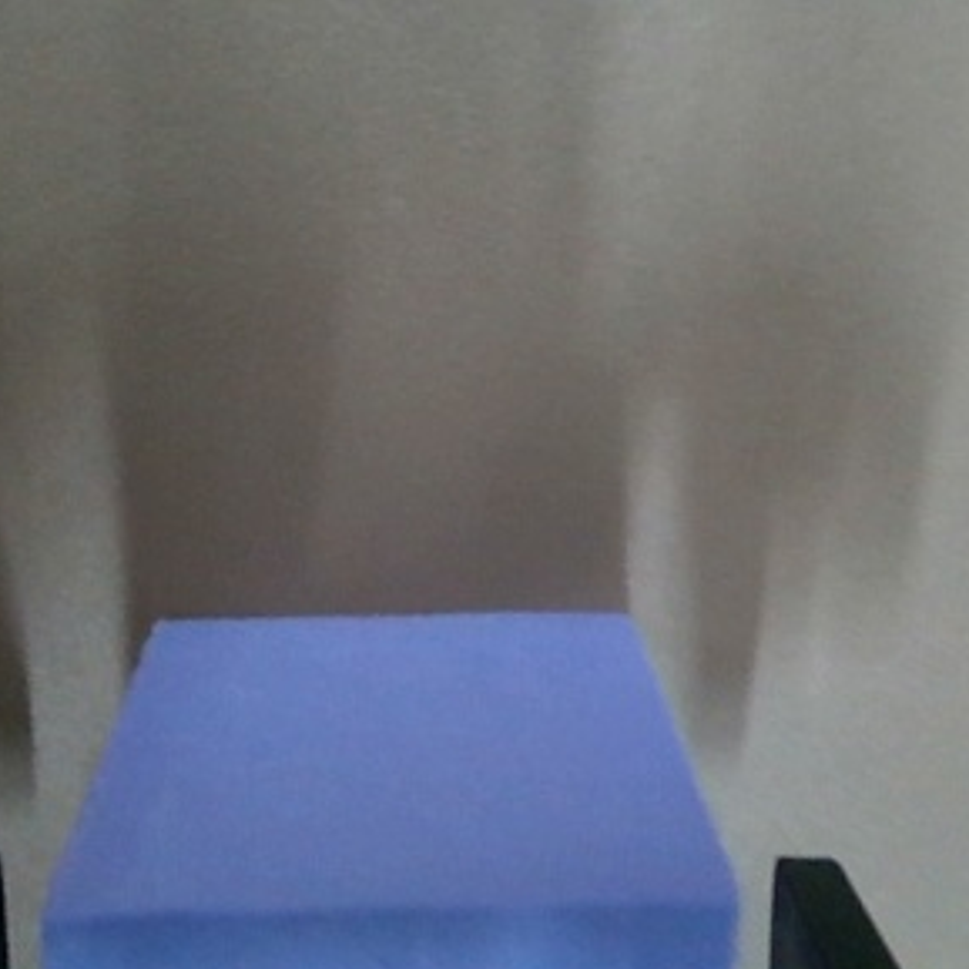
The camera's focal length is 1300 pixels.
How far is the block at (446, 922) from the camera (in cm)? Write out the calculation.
True size ≈ 5.5 cm
Endpoints: (45, 922), (732, 922)
Size in pixels = 732 - 45 = 687 px
Depth = focal length · true size / size in pixels = 1300 · 5.5 / 687 = 10.4 cm
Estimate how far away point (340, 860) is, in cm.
11.0
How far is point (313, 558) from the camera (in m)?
0.159
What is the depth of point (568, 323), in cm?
15.3
